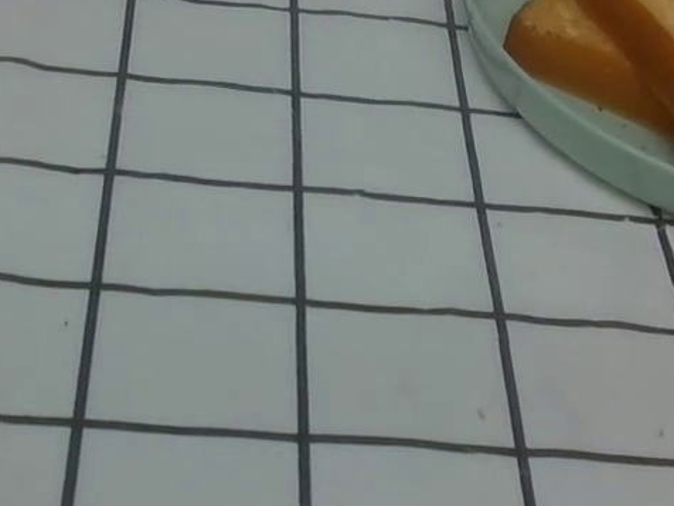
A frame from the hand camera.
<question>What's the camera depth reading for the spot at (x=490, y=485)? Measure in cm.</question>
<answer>26.6 cm</answer>
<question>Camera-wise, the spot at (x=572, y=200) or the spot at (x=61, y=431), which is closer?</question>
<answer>The spot at (x=61, y=431)</answer>
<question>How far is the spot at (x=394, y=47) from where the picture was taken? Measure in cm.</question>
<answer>37.0 cm</answer>
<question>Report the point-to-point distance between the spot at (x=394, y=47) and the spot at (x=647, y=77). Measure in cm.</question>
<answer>7.1 cm</answer>
